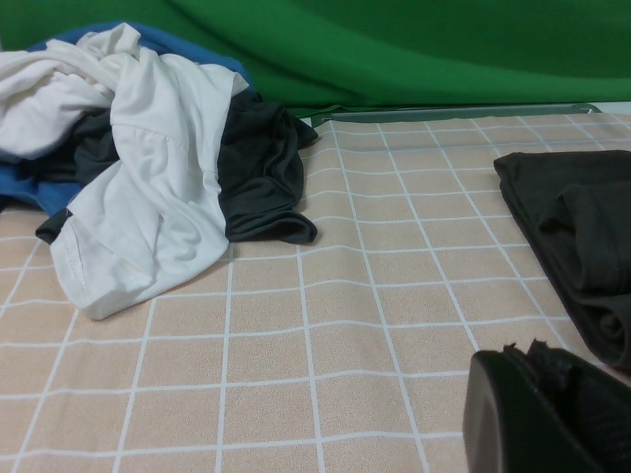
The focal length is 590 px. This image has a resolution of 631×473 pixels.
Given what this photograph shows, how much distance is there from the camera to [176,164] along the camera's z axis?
17.15 inches

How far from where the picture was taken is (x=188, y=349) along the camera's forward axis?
33.4 cm

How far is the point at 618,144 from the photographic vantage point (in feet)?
1.80

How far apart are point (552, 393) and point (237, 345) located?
0.834 ft

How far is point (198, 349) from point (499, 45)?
45.7cm

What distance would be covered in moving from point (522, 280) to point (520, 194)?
91 mm

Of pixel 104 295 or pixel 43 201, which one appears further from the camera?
pixel 43 201

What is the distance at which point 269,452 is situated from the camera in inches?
10.88

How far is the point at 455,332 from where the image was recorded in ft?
1.14

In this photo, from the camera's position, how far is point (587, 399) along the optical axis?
0.321 ft

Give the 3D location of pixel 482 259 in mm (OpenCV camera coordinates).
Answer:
(113, 16, 407)

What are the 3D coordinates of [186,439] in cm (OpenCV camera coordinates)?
(-6.2, 9.8, 28.3)

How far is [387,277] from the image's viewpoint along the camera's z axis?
392mm

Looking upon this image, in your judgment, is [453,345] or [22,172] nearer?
[453,345]

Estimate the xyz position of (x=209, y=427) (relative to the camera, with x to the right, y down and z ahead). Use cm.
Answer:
(-5.2, 9.4, 28.8)

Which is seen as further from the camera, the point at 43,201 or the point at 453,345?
the point at 43,201

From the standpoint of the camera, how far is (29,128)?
1.529 feet

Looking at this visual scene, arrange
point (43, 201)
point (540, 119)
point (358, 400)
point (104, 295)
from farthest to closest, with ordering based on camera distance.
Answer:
point (540, 119), point (43, 201), point (104, 295), point (358, 400)

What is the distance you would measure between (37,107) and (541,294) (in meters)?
0.40

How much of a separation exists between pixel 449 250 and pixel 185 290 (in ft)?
0.60

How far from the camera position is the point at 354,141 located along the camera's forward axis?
1.854ft

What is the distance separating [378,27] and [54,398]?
0.46 meters

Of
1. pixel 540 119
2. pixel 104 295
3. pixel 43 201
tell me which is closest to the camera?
pixel 104 295
